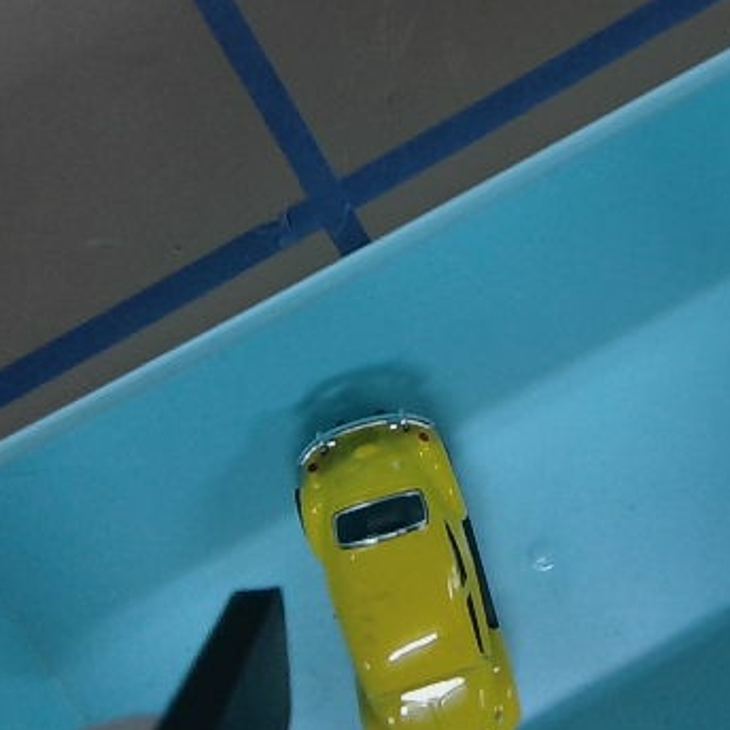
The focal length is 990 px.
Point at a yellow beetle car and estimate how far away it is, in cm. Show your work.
Pixel: (378, 497)
Endpoints: (337, 610), (483, 566)
Span in pixels = √((483 − 337)² + (610 − 566)²) = 152 px
Physical span ≈ 4.4 cm
Depth = focal length × physical span ÷ span in pixels = 990 × 4.4 ÷ 152 = 28.7 cm
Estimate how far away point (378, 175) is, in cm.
29.6
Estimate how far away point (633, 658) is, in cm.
32.2
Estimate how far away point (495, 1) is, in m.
0.293
